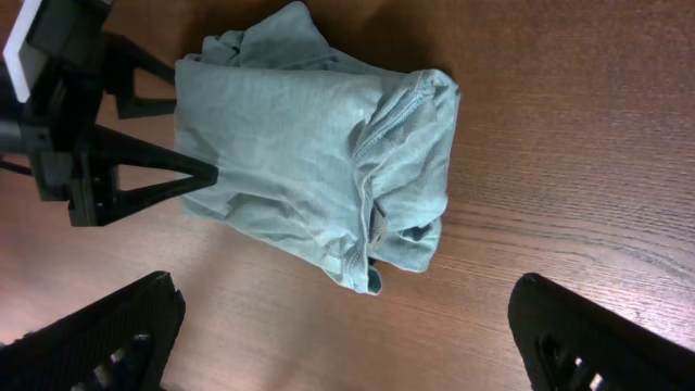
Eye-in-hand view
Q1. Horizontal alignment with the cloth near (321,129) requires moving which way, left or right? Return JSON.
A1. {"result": "left"}

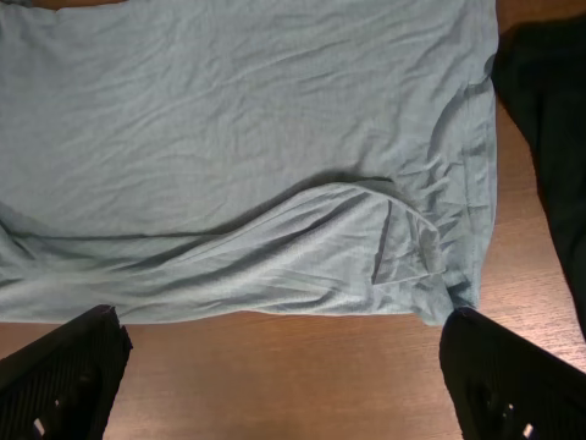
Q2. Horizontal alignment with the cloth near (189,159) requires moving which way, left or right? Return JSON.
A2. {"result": "left"}

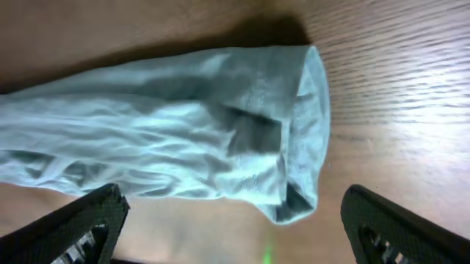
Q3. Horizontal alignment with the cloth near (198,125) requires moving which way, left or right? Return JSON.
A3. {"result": "left"}

